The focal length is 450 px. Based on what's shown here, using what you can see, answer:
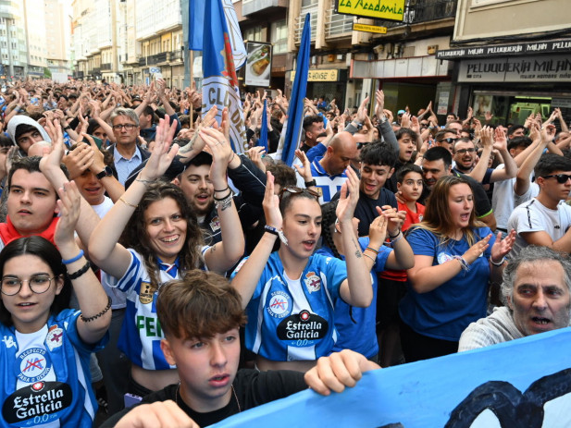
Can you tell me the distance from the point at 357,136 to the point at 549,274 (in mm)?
4133

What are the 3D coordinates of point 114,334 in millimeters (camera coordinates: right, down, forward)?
(-1007, 707, 2670)

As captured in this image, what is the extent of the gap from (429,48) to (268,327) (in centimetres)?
1649

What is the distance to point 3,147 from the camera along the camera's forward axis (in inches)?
144

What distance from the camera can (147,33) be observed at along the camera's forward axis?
6387 centimetres

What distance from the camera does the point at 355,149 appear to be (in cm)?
421

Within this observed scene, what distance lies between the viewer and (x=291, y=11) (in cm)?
2556

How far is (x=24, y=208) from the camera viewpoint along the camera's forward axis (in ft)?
7.91

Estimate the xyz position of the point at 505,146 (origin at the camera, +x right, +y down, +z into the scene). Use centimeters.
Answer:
(229, -70, 474)

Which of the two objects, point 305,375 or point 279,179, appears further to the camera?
point 279,179

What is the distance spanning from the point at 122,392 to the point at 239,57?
11.5 feet

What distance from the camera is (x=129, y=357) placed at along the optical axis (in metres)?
2.25

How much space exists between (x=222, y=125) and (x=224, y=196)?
1.40m

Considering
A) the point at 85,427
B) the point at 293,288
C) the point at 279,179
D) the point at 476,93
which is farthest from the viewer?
the point at 476,93

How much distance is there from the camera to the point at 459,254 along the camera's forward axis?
9.62 feet

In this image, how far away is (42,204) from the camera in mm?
2466

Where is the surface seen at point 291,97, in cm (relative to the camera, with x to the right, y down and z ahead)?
(7, -121, 473)

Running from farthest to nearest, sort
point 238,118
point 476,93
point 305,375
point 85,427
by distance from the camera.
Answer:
point 476,93, point 238,118, point 85,427, point 305,375

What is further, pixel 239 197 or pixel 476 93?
pixel 476 93

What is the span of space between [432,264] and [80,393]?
2.09m

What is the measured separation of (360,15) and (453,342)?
14655mm

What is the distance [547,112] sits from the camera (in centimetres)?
1266

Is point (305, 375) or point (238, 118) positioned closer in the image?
point (305, 375)
